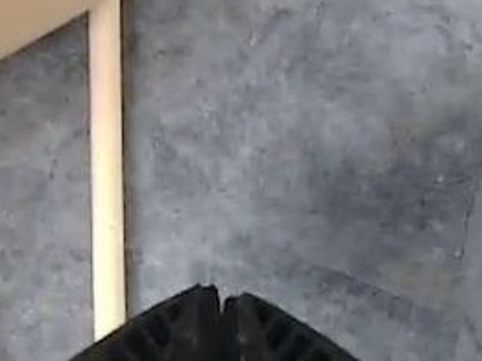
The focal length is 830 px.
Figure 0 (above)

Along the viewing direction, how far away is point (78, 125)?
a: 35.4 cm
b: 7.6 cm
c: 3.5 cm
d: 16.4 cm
d
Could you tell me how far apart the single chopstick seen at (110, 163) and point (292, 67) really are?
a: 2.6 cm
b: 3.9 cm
b
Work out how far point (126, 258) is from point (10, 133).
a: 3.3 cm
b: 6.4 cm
a
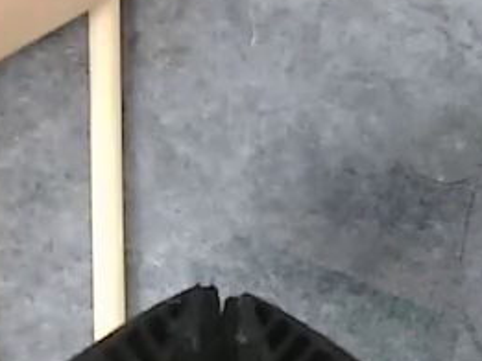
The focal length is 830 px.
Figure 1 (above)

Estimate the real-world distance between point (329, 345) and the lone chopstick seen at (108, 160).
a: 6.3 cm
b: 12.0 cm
a
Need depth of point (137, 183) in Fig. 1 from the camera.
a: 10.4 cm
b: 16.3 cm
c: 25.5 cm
b
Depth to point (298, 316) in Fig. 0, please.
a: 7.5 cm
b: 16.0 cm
b
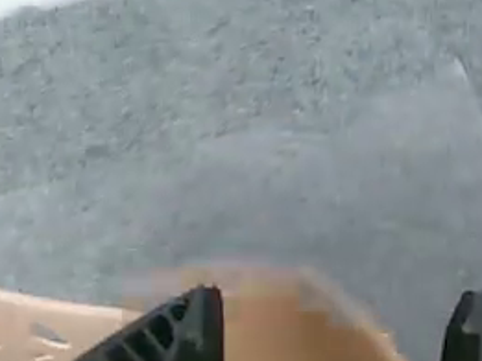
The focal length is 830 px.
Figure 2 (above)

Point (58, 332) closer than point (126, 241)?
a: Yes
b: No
a
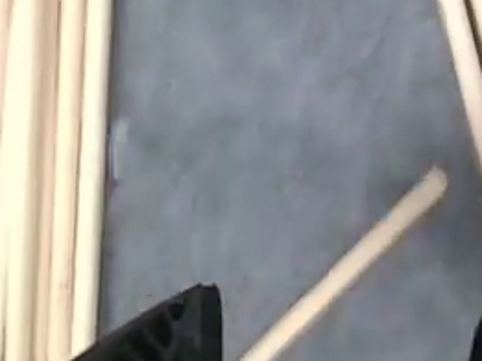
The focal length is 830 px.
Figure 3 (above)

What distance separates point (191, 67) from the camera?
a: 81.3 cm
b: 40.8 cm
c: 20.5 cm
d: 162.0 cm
c
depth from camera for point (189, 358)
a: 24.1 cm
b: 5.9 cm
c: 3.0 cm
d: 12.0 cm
d
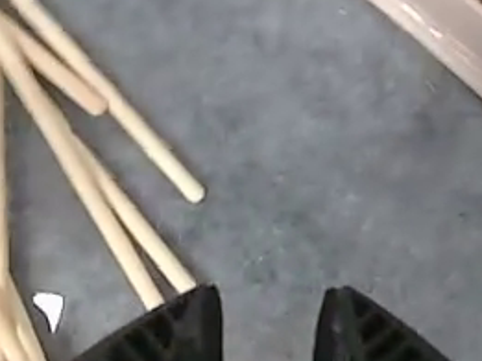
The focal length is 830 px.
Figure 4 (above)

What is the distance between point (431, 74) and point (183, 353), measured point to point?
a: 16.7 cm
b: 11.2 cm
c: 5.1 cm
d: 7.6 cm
a
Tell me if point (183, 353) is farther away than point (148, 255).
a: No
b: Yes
a
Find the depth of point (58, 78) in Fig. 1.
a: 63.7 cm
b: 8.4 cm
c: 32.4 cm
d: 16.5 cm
d
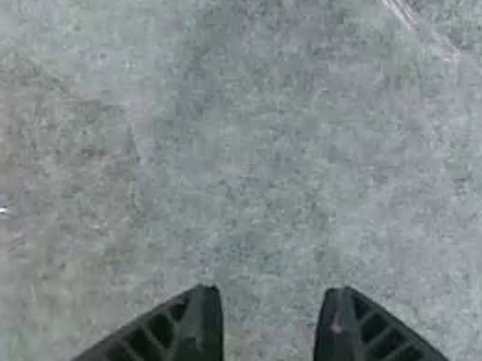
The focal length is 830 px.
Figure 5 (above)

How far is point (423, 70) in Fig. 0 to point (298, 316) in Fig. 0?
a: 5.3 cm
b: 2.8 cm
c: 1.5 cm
a
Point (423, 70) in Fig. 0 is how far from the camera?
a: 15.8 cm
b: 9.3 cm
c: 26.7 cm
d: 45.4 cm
a
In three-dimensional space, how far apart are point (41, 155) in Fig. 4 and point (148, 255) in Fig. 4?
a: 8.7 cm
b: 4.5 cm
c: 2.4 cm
b
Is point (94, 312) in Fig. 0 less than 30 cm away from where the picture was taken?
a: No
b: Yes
b
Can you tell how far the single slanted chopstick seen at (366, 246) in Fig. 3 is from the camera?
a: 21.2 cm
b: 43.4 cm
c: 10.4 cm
a
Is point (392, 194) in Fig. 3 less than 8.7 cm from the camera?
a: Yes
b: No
b
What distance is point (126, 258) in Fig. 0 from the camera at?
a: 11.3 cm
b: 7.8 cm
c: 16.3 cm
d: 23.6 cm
c
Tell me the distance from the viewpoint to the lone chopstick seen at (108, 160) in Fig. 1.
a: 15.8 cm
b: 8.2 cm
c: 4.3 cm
a
